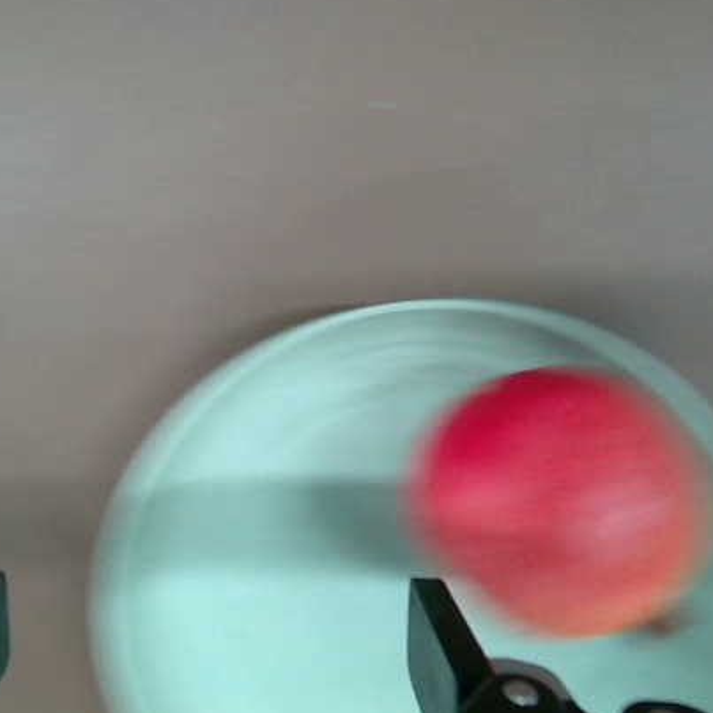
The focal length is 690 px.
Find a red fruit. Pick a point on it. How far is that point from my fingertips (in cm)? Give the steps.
Where the fingertips would meet: pixel (214, 593), depth ≈ 16.4 cm
Red fruit: pixel (554, 501), depth ≈ 18.1 cm
Ahead = object depth − fingertip depth = 18.1 − 16.4 = 1.7 cm
Right of the fingertips ≈ 8.9 cm
Down from the fingertips ≈ -1.8 cm
Distance = √(ahead² + right² + down²) = √(1.7² + 8.9² + (-1.8)²) = 9.2 cm
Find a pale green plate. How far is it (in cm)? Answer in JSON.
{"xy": [273, 627], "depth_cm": 25.4}
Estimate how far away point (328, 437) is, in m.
0.243
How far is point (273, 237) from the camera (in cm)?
24.0
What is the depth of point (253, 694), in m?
0.257
